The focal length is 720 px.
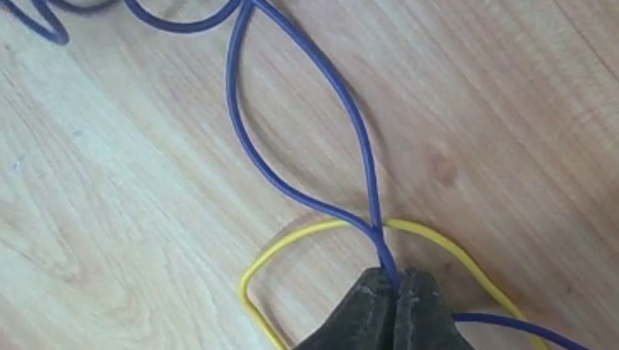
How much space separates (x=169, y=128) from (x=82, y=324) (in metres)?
0.065

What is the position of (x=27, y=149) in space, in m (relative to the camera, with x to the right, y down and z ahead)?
(-0.066, -0.006, 0.183)

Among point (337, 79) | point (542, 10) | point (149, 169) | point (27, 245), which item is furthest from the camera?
point (27, 245)

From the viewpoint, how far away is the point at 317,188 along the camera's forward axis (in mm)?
152

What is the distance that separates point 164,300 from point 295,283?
0.037 m

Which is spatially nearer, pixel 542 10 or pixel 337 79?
pixel 542 10

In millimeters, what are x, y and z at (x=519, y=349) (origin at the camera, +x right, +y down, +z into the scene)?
(44, 36, 144)

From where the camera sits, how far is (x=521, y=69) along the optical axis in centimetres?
12.5

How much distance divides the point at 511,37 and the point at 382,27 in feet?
0.079

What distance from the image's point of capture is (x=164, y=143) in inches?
6.49

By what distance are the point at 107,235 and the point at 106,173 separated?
16 mm

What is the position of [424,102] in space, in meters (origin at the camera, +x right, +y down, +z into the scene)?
(0.022, -0.014, 0.135)

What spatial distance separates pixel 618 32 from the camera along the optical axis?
116mm

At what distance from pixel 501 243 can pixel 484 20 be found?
0.043 metres

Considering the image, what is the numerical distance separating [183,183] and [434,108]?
0.203ft

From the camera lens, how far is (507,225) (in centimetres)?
13.6

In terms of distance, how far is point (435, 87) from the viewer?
5.26 inches

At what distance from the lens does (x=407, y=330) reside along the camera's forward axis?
0.343 feet

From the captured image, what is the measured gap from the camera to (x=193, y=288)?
0.176m

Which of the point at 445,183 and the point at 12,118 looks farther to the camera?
the point at 12,118

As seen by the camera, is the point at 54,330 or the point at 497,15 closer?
the point at 497,15

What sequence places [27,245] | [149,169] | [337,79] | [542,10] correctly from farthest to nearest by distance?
[27,245] > [149,169] > [337,79] > [542,10]

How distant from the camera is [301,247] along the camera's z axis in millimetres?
159
